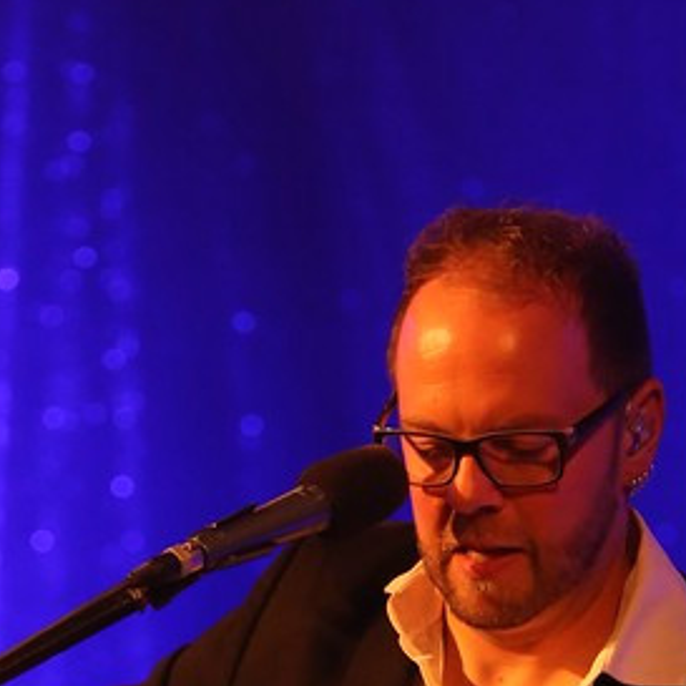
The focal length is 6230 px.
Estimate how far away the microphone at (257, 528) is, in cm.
527.3
